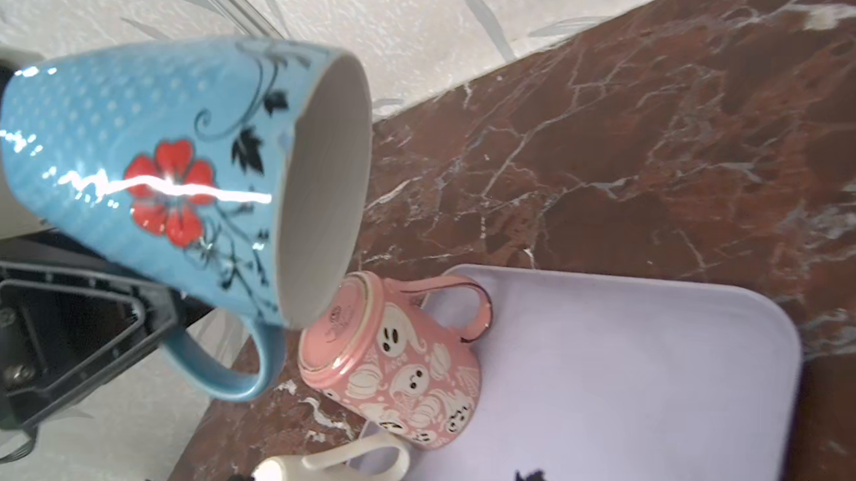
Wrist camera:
**Question:** Is the pink mug at (383, 360) the wrong answer to 'which is more to the right in this image, the pink mug at (383, 360) or the blue mug at (191, 155)?'
**Answer:** no

**Question:** Numbering them 1 and 2 from the right in this photo, which gets number 1, the blue mug at (191, 155) or the pink mug at (383, 360)?
**Answer:** the pink mug

**Question:** Pulled directly away from the camera, would the pink mug at (383, 360) lead the way ahead of the blue mug at (191, 155)?
**Answer:** yes

**Question:** Ranking the objects by how close they appear to the image's bottom edge, closest first, does the pink mug at (383, 360) rank above the blue mug at (191, 155)?
**Answer:** yes

**Question:** Would the tray at (640, 379) be on the right or left hand side of a person looking over the camera's shoulder?
**Answer:** right

